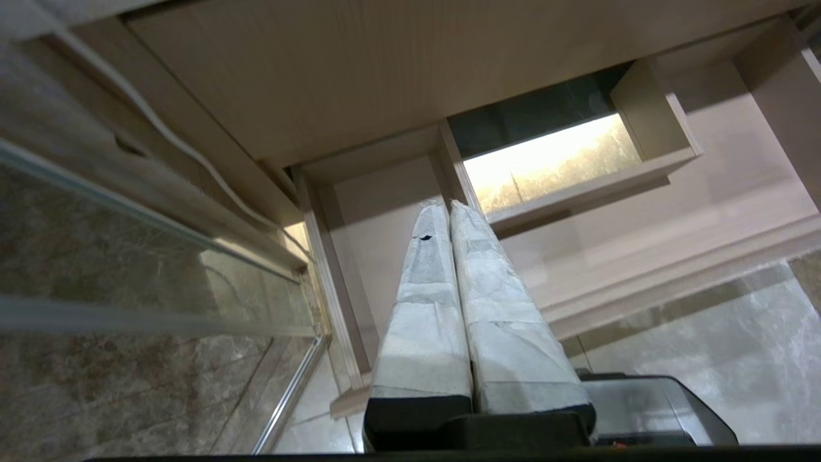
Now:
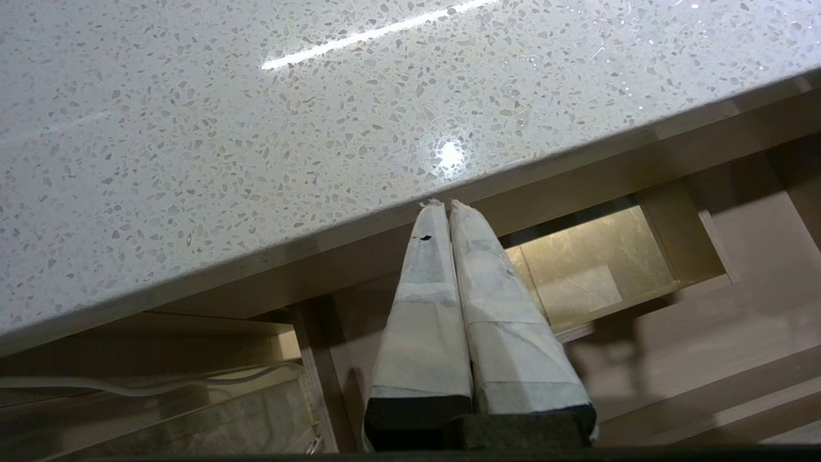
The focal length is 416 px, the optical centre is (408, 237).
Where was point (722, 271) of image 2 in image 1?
[686, 144]
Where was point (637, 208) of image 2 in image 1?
[615, 113]
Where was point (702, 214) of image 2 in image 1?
[670, 98]
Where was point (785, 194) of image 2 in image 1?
[750, 95]
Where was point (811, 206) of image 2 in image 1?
[772, 103]
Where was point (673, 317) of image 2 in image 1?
[648, 203]
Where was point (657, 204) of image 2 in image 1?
[631, 101]
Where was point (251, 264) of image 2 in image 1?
out of view
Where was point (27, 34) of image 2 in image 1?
out of view
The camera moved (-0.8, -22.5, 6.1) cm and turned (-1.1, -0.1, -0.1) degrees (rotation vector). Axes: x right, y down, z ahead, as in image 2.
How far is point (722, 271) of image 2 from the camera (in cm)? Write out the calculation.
Match in image 1: (686, 144)
Lens distortion: small
With the camera's turn undone = (686, 144) rotated by (1.1, 0.1, 0.1) degrees = (688, 136)
Shift in y = 136 - 271 = -135 px
Pixels from centre = 136 - 237 = -101 px
Depth = (focal length × move down - pixels from centre × move ahead) / shift = (416 × (-22.5) - (-101) × 6.1) / (-135) = (-9360 - (-616.1)) / (-135) = -8743.9 / (-135) = 64.8 cm
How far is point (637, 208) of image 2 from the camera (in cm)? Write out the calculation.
Match in image 1: (615, 113)
Lens distortion: small
With the camera's turn undone = (615, 113) rotated by (1.1, 0.1, 0.1) degrees = (617, 105)
Shift in y = 105 - 208 = -103 px
Pixels from centre = 105 - 237 = -132 px
Depth = (focal length × move down - pixels from centre × move ahead) / shift = (416 × (-22.5) - (-132) × 6.1) / (-103) = (-9360 - (-805.2)) / (-103) = -8554.8 / (-103) = 83.1 cm
